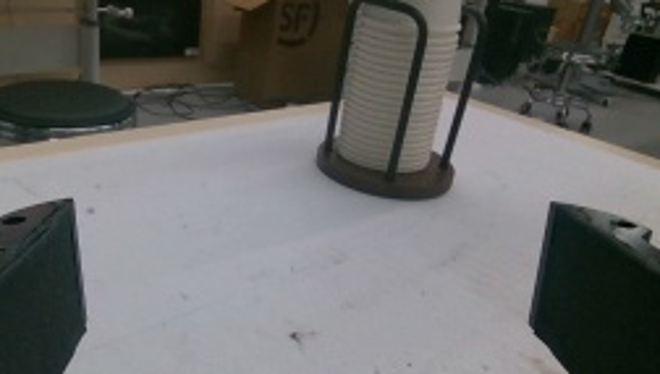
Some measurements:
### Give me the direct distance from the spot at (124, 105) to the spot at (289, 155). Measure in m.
0.829 m.

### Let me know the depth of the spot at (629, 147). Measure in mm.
3134 mm.

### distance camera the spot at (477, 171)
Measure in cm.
50.9 cm.

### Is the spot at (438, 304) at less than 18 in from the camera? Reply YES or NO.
YES.

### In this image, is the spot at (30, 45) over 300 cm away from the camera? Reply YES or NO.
NO.

